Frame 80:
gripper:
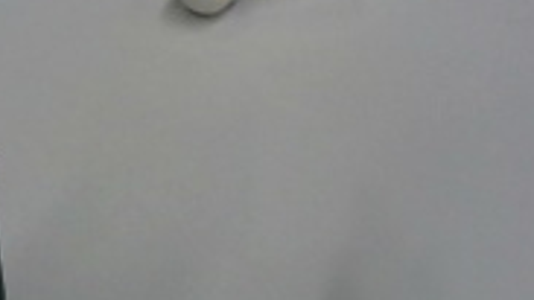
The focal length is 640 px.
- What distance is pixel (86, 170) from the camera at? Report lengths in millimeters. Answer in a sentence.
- It's 232 mm away.
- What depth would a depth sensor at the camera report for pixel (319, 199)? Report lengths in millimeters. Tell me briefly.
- Roughly 232 mm.
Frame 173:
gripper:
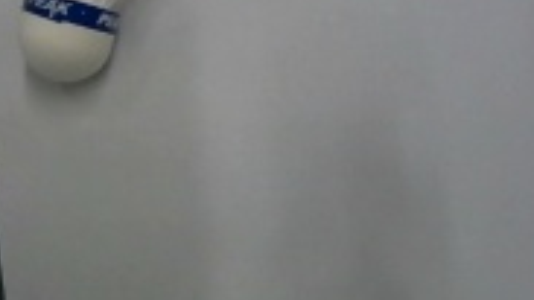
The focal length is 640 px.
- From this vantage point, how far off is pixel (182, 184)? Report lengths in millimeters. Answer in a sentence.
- I'd say 181 mm.
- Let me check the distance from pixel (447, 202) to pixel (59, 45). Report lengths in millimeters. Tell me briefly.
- 113 mm
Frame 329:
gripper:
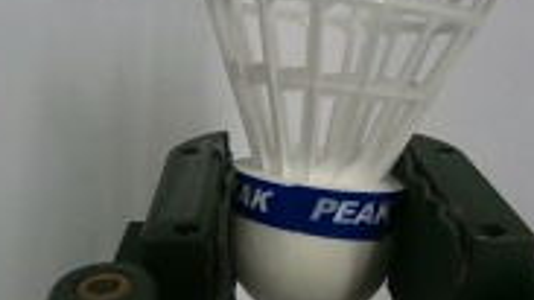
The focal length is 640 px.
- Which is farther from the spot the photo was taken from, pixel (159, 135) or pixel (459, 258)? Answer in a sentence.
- Pixel (159, 135) is deeper.
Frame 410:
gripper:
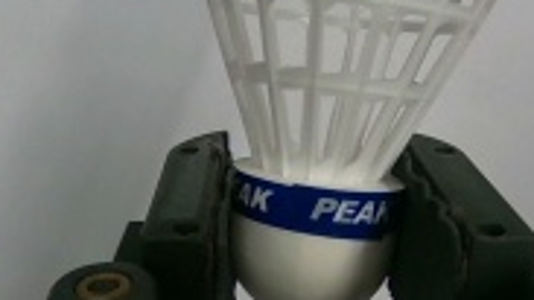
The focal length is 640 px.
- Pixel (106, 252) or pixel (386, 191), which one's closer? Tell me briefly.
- Should be pixel (386, 191).
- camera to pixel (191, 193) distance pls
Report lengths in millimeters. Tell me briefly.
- Maybe 86 mm.
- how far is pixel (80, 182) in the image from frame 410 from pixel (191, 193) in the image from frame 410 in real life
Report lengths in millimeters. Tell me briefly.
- Roughly 194 mm in a straight line.
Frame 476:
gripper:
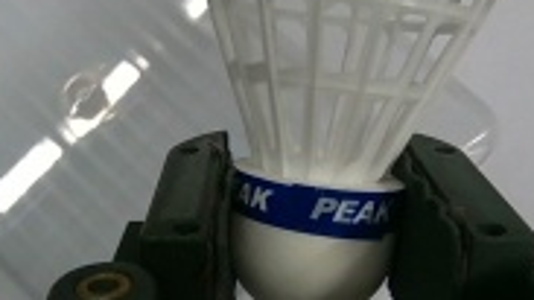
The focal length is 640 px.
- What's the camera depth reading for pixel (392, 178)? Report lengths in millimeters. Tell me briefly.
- Close to 95 mm.
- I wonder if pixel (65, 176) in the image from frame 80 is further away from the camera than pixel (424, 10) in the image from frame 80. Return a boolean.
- false
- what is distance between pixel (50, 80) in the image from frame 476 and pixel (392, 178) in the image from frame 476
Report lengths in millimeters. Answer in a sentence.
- They're about 205 mm apart.
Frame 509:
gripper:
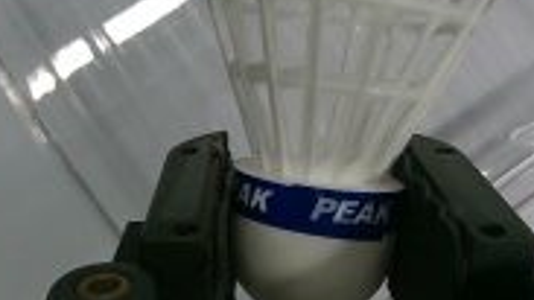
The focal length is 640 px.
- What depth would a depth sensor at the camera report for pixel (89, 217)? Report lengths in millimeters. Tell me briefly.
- 209 mm, roughly.
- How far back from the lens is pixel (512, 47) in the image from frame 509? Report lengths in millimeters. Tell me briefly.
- Around 222 mm.
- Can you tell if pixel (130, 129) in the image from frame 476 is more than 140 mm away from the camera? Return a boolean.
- true
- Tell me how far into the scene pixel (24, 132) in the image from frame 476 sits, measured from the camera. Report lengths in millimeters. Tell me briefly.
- 260 mm or so.
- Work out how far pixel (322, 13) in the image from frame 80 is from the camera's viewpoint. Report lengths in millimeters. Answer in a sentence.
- Its depth is about 298 mm.
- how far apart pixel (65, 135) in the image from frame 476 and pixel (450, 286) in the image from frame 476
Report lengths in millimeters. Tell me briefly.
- Best guess: 213 mm.
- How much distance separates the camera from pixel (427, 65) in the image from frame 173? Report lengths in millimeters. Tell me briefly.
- Depth: 183 mm.
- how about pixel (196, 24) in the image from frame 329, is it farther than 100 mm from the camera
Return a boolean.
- true
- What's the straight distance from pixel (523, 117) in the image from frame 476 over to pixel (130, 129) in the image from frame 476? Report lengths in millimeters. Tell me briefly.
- approx 165 mm
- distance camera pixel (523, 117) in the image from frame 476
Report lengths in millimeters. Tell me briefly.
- Depth: 270 mm.
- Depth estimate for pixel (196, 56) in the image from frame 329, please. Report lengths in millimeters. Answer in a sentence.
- Its depth is about 212 mm.
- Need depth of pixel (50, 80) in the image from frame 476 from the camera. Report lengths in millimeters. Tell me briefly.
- 265 mm or so.
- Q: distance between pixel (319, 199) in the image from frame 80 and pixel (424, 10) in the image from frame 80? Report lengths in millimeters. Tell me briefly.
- roughly 124 mm
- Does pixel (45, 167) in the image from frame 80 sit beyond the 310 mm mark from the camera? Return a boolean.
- false
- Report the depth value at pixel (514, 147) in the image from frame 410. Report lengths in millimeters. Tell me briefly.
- Looks like 280 mm.
